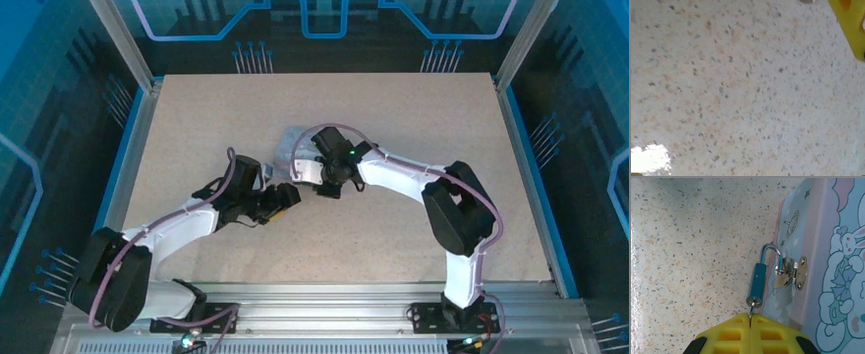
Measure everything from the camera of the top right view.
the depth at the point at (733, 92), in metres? Approximately 0.187 metres
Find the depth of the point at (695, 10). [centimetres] Approximately 15.5 centimetres
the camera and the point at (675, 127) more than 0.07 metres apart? Yes
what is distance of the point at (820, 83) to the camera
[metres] Approximately 0.250 metres
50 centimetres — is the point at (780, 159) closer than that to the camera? Yes
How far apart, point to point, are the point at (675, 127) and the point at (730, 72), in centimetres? Approximately 4.4 centimetres
